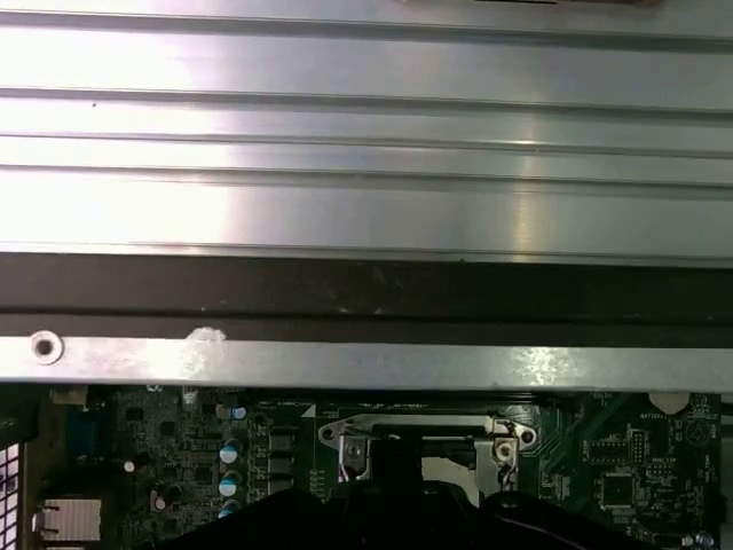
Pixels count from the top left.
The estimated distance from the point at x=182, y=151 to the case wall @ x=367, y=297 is 20.8 centimeters.
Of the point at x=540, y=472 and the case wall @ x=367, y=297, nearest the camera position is the case wall @ x=367, y=297.
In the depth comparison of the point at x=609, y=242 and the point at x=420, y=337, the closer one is the point at x=420, y=337.
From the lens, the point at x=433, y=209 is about 24.2 centimeters away.
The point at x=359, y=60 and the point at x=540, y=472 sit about 22.8 centimeters from each other.
